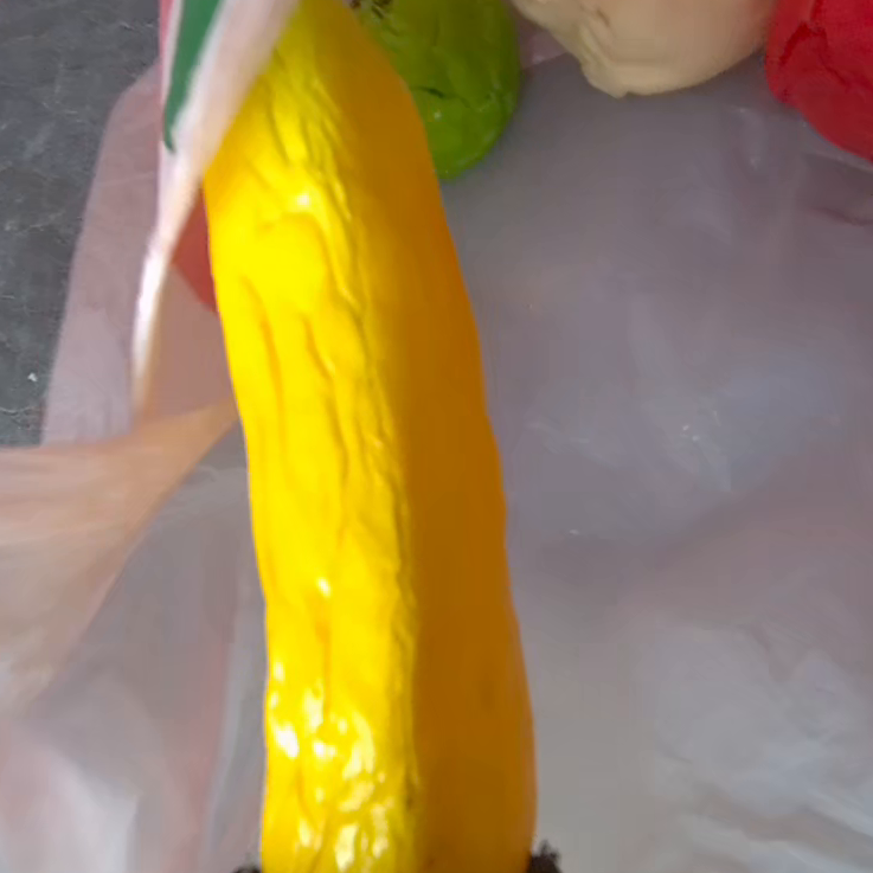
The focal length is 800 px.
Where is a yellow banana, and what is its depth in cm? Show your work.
Position in the image: (361, 461)
Endpoints: (263, 593), (509, 580)
Size in pixels = √((509 - 263)² + (593 - 580)²) = 246 px
Physical size ≈ 2.6 cm
Depth = focal length · physical size / size in pixels = 800 · 2.6 / 246 = 8.5 cm
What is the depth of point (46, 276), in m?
0.429
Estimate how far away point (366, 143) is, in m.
0.086
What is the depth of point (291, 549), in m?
0.084
